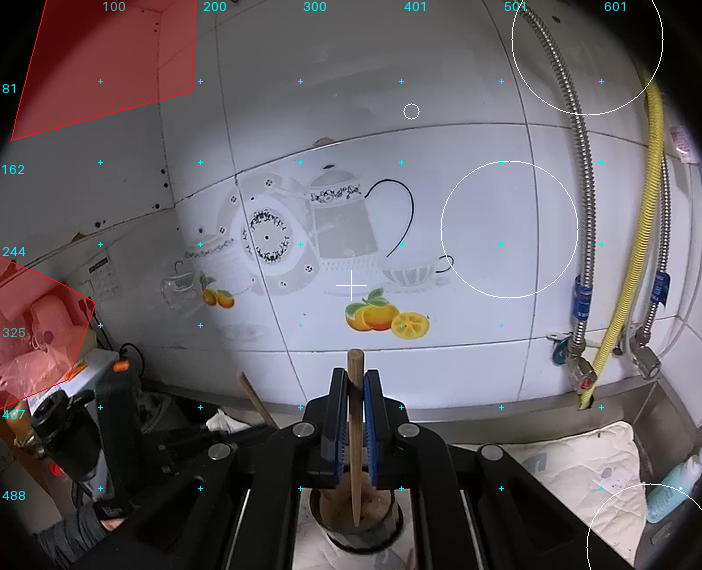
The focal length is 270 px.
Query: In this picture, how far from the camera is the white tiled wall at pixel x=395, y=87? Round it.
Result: About 9 in.
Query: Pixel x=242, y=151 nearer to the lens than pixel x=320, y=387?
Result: Yes.
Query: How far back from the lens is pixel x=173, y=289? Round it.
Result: About 15 in.
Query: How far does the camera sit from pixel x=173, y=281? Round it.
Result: About 15 in.
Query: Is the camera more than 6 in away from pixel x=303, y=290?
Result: Yes.
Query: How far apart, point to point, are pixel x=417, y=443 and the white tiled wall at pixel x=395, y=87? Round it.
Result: About 11 in.
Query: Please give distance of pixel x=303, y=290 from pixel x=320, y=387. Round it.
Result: About 6 in.
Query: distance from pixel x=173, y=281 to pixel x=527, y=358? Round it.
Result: About 21 in.
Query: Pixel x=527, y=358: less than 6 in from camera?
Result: No.
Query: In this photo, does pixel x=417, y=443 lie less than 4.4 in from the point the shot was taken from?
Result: Yes.
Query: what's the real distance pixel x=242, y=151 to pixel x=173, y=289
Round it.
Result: About 10 in.
